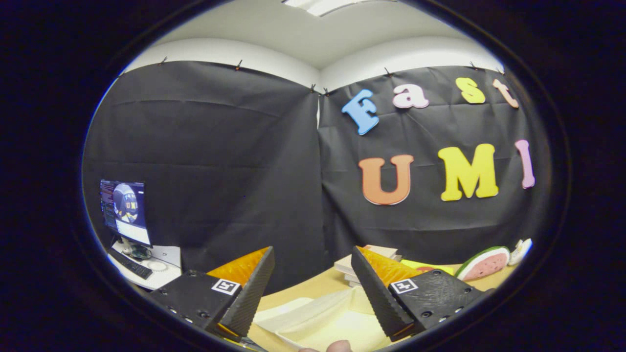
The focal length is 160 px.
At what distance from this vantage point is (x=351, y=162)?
1039 millimetres

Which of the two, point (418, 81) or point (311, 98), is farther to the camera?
point (311, 98)

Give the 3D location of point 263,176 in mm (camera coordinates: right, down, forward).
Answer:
(-328, -14, 915)

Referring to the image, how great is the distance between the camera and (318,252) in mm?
1033

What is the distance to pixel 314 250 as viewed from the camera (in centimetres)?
101.9

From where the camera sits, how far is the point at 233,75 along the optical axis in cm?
70.4

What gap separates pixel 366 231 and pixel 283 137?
875 mm

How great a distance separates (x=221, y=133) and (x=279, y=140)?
387 mm

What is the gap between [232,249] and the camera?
761 millimetres

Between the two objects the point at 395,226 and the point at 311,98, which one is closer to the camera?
the point at 395,226

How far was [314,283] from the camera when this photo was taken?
502 millimetres

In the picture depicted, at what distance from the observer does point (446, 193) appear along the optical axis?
0.614m

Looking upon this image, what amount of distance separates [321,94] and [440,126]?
1.048m

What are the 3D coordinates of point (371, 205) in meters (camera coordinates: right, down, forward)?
(0.326, 0.187, 0.905)

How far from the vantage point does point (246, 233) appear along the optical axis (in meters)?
0.821

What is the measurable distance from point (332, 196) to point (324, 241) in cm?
38.9

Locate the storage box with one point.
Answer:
(318, 318)

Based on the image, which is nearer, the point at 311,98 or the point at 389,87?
the point at 389,87
